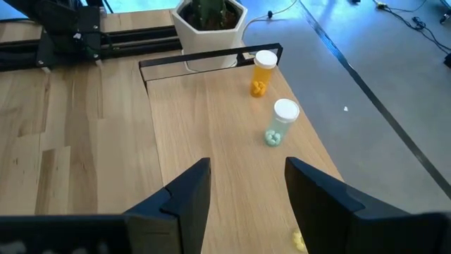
1. Could you tell me the width of the white cap at (x=265, y=59)?
2.6 centimetres.
2. Which of the white cap at (x=265, y=59) and the bottle at (x=285, y=115) is at the front, depth-wise?
The bottle.
